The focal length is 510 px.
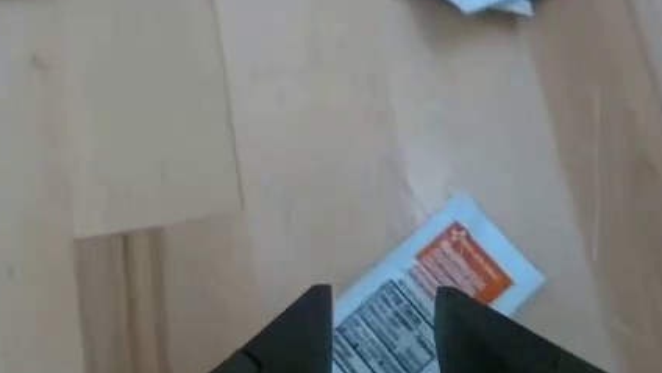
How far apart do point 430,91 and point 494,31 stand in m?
0.027

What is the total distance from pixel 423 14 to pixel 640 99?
0.067 m

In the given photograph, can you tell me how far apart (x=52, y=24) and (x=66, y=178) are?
4.5cm

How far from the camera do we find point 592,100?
0.144 meters

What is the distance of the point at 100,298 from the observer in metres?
0.123

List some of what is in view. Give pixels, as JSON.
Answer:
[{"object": "orange-printed packet", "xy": [427, 319]}]

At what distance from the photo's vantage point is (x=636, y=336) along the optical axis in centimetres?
12.7

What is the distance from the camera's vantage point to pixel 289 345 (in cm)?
7.6

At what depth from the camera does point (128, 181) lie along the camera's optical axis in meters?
0.131

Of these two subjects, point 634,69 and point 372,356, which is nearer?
point 372,356

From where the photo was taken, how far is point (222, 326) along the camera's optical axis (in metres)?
0.123

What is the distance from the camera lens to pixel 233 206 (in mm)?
131

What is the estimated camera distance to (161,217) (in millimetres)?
129

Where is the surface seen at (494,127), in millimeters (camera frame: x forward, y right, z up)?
(141, 45, 16)

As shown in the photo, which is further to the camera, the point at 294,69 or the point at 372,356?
the point at 294,69

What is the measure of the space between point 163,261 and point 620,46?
142 mm

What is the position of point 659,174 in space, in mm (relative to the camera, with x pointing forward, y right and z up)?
(139, 91, 3)
